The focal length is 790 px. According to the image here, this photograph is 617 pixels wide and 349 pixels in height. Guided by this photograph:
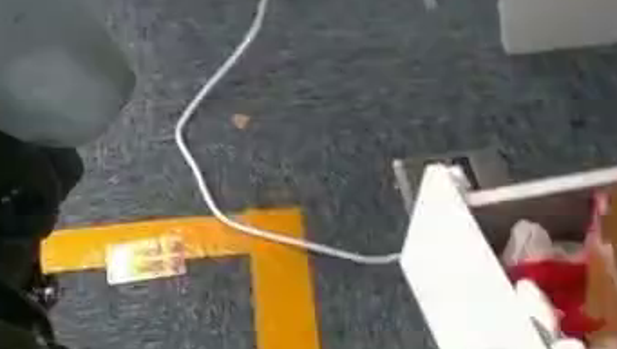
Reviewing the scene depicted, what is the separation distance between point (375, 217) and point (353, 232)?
0.04 m

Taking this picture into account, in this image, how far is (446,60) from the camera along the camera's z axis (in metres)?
1.20

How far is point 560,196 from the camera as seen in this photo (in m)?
0.82

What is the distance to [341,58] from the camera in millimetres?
1194

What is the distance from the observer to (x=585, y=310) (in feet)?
2.43

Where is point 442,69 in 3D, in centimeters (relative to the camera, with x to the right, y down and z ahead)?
(17.7, -14.2, 118.6)

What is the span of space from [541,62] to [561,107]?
9.6cm

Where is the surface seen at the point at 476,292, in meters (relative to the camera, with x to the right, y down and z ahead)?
(0.146, 0.108, 0.742)

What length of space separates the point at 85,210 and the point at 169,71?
299 millimetres

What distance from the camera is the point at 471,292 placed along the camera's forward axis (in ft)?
2.47

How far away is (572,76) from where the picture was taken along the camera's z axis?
1.18 meters

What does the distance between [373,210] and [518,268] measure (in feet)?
0.78

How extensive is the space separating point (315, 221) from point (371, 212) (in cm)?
6.8

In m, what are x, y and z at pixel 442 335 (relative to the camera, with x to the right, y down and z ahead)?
(0.131, 0.164, 0.823)

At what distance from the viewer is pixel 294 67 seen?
1.18 metres

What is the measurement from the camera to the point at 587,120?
1.11 meters

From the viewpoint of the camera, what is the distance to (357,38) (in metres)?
1.24

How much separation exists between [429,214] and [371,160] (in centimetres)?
22.9
